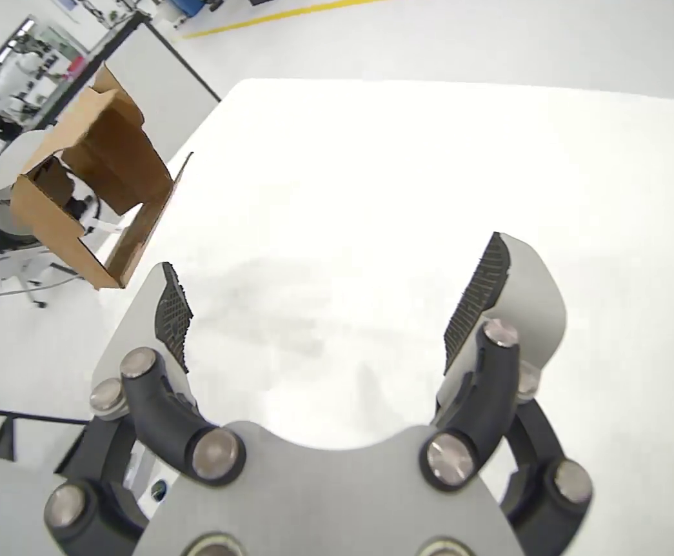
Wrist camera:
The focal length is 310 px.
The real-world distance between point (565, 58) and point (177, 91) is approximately 136.8 centimeters.
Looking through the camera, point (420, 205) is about 33.5 centimeters away.
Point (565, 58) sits 101.0 centimeters from the camera.
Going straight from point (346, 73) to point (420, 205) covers 177.3 centimeters.
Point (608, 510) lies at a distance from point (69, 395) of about 236.8 centimeters.
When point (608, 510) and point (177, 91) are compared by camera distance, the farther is point (177, 91).
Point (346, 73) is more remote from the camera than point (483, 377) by 163.0 centimeters.
